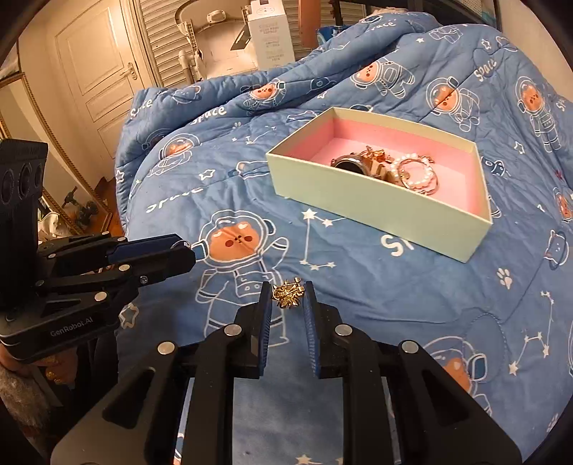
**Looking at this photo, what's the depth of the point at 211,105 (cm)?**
36.2

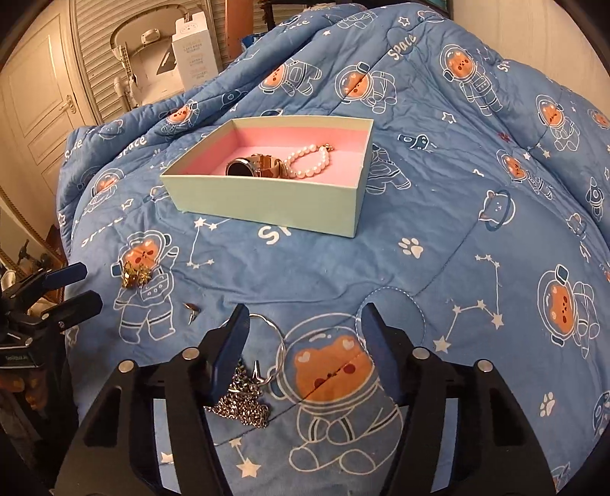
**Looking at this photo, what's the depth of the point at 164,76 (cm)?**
92.8

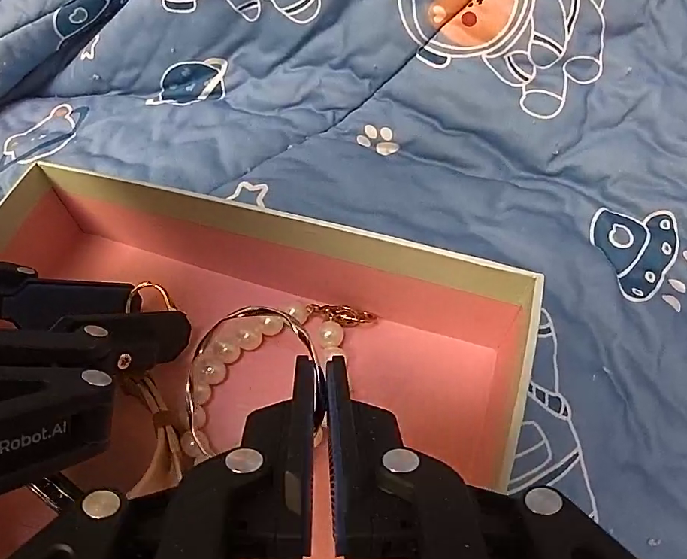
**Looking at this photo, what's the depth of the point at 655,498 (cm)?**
12.5

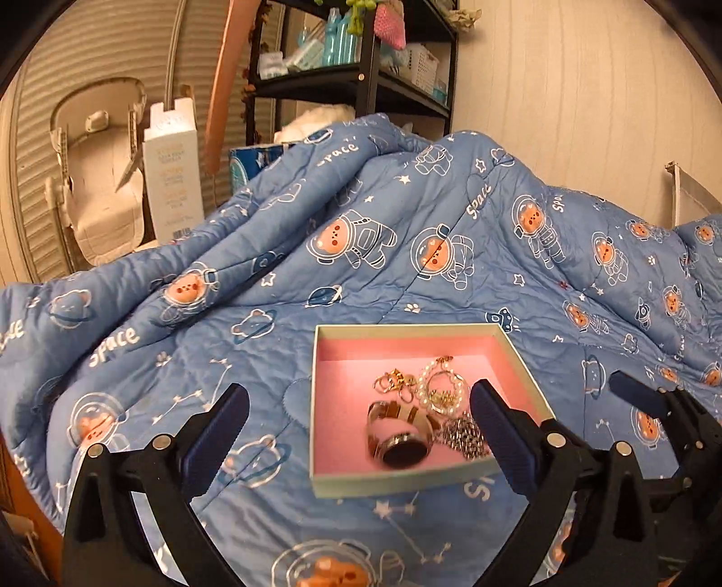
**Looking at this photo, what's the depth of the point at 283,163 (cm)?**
41.7

